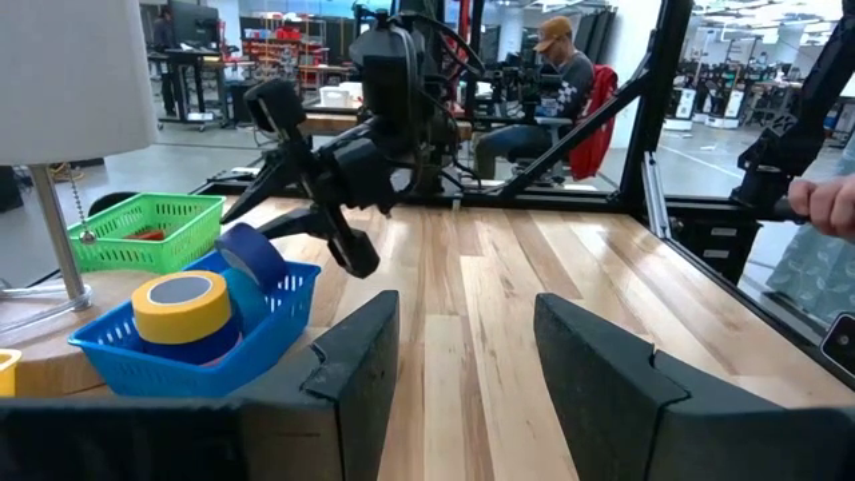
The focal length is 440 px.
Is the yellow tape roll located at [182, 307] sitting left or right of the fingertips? Left.
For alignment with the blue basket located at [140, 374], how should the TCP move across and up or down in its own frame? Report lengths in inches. Left: 8.2in; down: 4.9in.
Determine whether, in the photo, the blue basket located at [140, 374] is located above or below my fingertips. Below.
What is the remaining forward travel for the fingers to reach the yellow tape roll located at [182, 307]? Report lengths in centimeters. 16.7cm.
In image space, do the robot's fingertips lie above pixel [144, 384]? Yes.
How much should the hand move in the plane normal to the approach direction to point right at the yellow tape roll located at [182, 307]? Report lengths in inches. Left: 7.2in; down: 3.4in.
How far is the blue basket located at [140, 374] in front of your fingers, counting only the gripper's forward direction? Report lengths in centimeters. 14.7cm.
